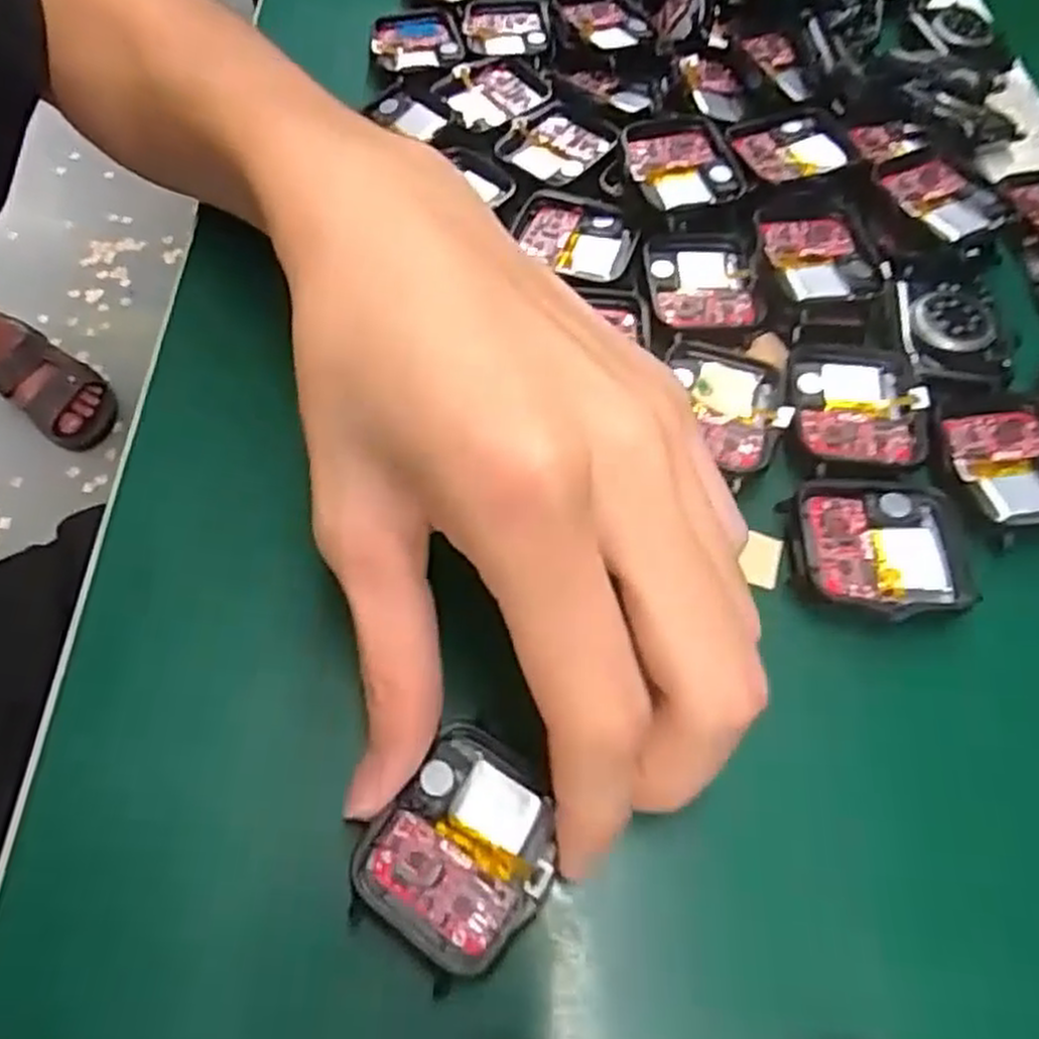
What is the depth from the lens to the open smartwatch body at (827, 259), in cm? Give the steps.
Edges: (758, 224), (879, 287)
True size across the view ≈ 4.5 cm
Size in pixels = √((879 - 758)² + (287 - 224)²) = 136 px
Focal length ≈ 800 px
Distance = focal length × true size / size in pixels = 800 × 4.5 / 136 = 26.5 cm
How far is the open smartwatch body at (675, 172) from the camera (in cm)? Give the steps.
Edges: (625, 171), (741, 171)
True size across the view ≈ 4.1 cm
Size in pixels = 741 - 625 = 116 px
Distance = focal length × true size / size in pixels = 800 × 4.1 / 116 = 28.3 cm
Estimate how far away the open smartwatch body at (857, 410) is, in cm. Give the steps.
Edges: (787, 402), (929, 402)
True size across the view ≈ 4.2 cm
Size in pixels = 929 - 787 = 142 px
Distance = focal length × true size / size in pixels = 800 × 4.2 / 142 = 23.7 cm
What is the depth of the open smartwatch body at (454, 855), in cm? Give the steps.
Edges: (527, 771), (394, 936)
True size across the view ≈ 4.6 cm
Size in pixels = √((527 - 394)² + (936 - 771)²) = 212 px
Distance = focal length × true size / size in pixels = 800 × 4.6 / 212 = 17.4 cm
